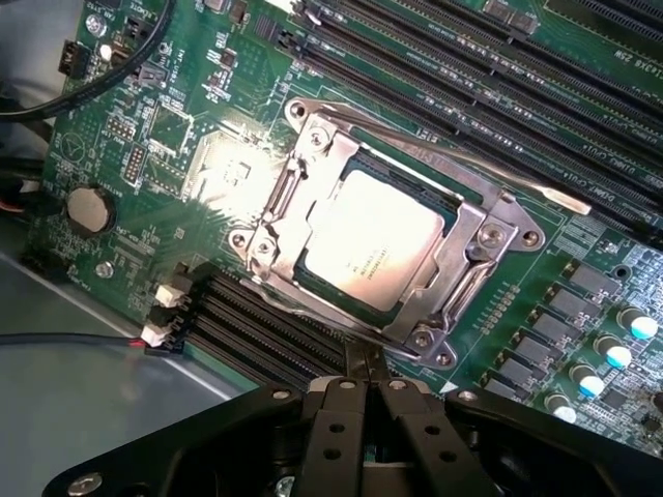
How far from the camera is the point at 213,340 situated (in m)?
0.18

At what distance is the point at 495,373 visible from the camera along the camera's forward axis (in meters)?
0.15

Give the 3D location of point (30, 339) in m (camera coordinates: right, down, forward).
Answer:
(-0.116, 0.033, 0.155)

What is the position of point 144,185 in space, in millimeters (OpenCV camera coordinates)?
(-79, -28, 171)

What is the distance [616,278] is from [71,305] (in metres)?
0.22

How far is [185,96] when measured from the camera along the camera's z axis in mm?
157

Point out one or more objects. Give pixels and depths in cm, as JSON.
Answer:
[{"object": "cpu", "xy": [373, 242], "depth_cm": 14.7}, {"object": "coin battery", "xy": [90, 206], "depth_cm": 17.3}, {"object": "motherboard", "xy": [113, 135], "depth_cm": 16.9}, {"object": "thin metal lever", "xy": [563, 198], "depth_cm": 13.4}]

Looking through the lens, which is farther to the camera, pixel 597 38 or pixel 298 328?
pixel 298 328

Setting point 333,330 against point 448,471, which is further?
point 333,330

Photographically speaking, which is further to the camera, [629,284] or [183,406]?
[183,406]

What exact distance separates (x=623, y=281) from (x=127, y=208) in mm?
194

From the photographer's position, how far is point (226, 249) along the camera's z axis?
169 mm

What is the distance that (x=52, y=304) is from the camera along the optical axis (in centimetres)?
17.9

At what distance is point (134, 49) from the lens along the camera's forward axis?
6.17 inches

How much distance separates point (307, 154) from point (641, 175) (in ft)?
0.36

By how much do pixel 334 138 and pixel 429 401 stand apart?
90mm

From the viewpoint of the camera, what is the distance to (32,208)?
170mm

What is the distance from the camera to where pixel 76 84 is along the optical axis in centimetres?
16.7
